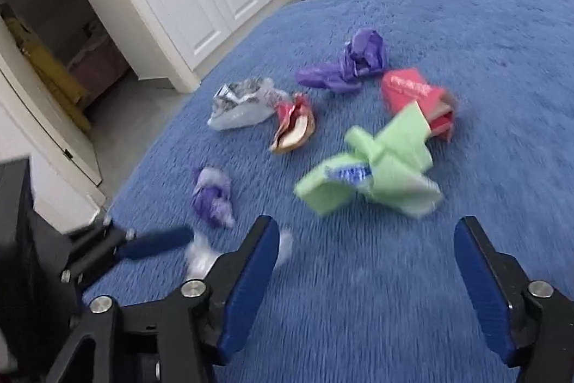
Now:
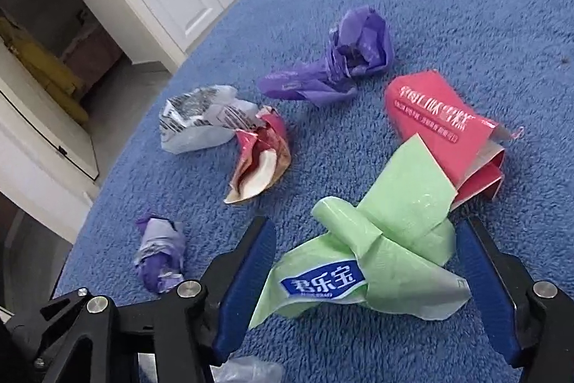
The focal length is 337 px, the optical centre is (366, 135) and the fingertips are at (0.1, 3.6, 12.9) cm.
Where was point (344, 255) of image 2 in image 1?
[361, 160]
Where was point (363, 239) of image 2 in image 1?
[374, 150]
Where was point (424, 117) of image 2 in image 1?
[405, 90]
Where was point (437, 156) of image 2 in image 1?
[421, 108]
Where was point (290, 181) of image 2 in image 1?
[314, 141]
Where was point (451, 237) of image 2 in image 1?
[428, 156]
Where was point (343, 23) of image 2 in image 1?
[355, 38]
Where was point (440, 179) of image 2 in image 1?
[421, 120]
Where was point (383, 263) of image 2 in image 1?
[385, 166]
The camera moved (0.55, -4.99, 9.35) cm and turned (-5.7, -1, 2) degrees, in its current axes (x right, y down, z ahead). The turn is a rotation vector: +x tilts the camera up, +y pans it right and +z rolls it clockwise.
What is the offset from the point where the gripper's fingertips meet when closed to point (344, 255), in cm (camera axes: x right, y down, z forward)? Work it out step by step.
Same point in image 1: (361, 160)
Lens distortion: small
Without the rotation = (361, 160) rotated by (5.7, 1, -2) degrees = (367, 126)
Shift in y = 126 - 255 = -129 px
Pixels from centre = 126 - 135 = -9 px
Depth = (focal length · move down - pixels from centre · move ahead) / shift = (337 · (-4.99) - (-9) · 9.35) / (-129) = (-1681.63 - (-84.15)) / (-129) = -1597.48 / (-129) = 12.4 cm
Right of the camera ≈ -0.8 cm
Down from the camera ≈ 4.6 cm
From the fingertips = (right, down, depth) - fingertips = (-0.8, 4.6, 12.4) - (0.1, 3.6, 12.9) = (-0.9, 1.0, -0.5) cm
Between the fingers? yes
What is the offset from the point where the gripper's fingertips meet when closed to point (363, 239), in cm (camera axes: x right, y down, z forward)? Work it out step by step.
Same point in image 1: (374, 150)
Lens distortion: small
Without the rotation = (374, 150) rotated by (5.7, 1, -2) degrees = (380, 116)
Shift in y = 116 - 239 = -123 px
Pixels from centre = 116 - 135 = -19 px
Depth = (focal length · move down - pixels from centre · move ahead) / shift = (337 · (-4.99) - (-19) · 9.35) / (-123) = (-1681.63 - (-177.65)) / (-123) = -1503.98 / (-123) = 12.2 cm
Right of the camera = (x - centre x) · depth / focal length = (363 - 366) · 12.2 / 337 = -0.1 cm
Down from the camera = (y - centre y) · depth / focal length = (239 - 135) · 12.2 / 337 = 3.8 cm
From the fingertips = (right, down, depth) - fingertips = (-0.1, 3.8, 12.2) - (0.1, 3.6, 12.9) = (-0.2, 0.2, -0.7) cm
Between the fingers? yes
